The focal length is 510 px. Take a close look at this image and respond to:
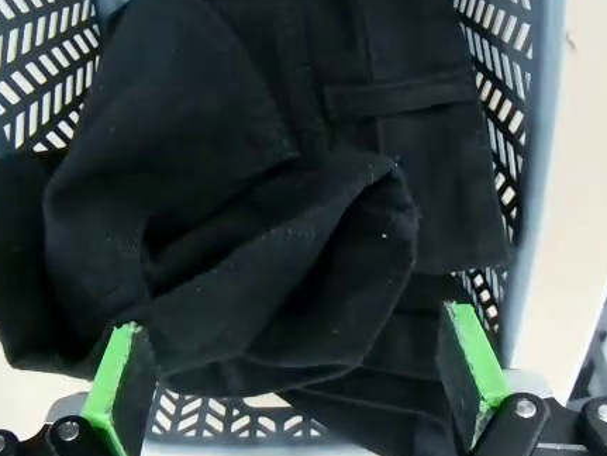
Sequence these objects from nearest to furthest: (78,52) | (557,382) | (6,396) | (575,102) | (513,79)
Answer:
(513,79) → (78,52) → (575,102) → (557,382) → (6,396)

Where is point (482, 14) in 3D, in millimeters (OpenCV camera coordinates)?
(82, -97, 210)

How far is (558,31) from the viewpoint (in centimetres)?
15.1

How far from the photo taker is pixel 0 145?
0.185 m

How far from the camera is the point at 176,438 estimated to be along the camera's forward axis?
0.301 meters

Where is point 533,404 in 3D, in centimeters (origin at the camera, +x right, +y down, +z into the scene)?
(4.4, 3.5, 8.9)

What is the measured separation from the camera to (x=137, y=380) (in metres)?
0.116

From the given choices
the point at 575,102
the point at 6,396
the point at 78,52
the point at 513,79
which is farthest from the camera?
the point at 6,396

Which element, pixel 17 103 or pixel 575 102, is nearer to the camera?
pixel 17 103

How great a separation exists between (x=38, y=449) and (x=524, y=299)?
20.5 cm

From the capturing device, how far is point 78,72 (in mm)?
247

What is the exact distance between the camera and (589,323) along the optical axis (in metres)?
0.400

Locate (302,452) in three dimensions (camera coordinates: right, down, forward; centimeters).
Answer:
(-0.2, 13.6, 29.2)

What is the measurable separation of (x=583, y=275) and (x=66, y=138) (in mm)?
377

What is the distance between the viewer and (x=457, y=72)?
0.204m

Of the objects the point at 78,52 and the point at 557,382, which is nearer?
the point at 78,52

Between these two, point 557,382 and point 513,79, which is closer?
point 513,79

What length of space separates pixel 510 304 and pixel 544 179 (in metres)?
0.068

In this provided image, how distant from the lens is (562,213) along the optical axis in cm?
33.5

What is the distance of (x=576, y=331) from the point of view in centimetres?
40.6

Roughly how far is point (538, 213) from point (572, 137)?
0.474 ft

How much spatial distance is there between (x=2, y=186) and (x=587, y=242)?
1.230ft

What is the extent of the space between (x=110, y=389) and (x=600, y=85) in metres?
0.316
